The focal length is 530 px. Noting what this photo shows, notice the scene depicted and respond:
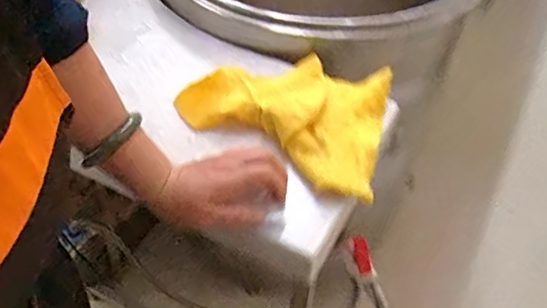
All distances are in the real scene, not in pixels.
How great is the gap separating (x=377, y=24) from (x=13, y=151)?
53.7 centimetres

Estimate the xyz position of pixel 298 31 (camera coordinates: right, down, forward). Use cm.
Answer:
(3.4, -16.6, 72.9)

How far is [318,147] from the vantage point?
591 millimetres

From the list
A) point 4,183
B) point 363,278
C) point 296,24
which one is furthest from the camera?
point 363,278

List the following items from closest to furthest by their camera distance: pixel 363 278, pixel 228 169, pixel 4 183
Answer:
pixel 4 183
pixel 228 169
pixel 363 278

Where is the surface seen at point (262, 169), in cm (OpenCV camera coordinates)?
(-1.0, 1.5, 51.6)

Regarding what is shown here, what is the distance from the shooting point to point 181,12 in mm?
774

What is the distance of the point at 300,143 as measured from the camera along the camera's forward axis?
1.894ft

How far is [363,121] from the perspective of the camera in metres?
0.635

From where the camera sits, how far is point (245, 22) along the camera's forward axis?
0.739 meters

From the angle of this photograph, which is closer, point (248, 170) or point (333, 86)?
point (248, 170)

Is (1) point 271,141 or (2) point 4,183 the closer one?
(2) point 4,183

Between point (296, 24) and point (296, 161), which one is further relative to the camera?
point (296, 24)

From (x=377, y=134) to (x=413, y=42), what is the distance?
0.479 metres

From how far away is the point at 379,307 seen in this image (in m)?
1.030

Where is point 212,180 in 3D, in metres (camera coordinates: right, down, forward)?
(-0.058, 0.026, 0.509)

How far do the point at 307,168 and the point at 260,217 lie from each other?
0.091 metres

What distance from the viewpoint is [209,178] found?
509 millimetres

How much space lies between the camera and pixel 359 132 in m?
0.620

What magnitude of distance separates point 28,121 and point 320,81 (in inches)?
17.53

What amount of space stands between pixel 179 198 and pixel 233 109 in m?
0.161

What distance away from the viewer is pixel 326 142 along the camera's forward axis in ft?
1.973

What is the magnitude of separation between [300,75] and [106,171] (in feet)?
0.904
